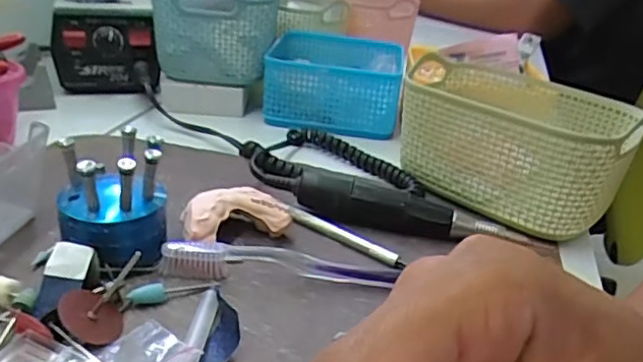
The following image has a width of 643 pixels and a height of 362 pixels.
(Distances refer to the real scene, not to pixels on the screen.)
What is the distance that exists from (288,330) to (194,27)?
1.040 feet

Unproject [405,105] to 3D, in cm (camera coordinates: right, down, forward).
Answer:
(6.4, -5.8, 46.3)

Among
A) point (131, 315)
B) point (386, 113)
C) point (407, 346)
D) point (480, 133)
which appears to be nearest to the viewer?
point (407, 346)

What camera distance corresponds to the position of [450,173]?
17.63 inches

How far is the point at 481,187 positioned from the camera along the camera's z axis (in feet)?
1.424

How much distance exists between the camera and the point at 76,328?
0.283m

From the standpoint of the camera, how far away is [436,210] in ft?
1.325

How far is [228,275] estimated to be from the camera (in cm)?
35.0

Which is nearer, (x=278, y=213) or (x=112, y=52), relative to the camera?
(x=278, y=213)

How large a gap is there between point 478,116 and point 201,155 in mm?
223

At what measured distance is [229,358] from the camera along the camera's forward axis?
287 millimetres

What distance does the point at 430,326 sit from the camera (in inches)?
4.78

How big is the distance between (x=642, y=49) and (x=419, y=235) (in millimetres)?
1044

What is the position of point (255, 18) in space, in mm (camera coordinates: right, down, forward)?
(-58, -143, 536)

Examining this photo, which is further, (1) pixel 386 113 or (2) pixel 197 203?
(1) pixel 386 113

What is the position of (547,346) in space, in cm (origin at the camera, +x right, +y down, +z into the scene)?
(4.8, 3.5, 13.0)

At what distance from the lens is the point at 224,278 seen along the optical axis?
348mm

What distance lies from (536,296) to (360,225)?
28.2 cm

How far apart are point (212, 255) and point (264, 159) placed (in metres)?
0.143

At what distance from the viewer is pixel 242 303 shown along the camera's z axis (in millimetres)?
330

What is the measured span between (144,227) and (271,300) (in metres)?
0.081

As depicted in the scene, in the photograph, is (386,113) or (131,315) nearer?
(131,315)

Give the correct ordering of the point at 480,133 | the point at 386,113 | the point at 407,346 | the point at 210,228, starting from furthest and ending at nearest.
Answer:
the point at 386,113
the point at 480,133
the point at 210,228
the point at 407,346
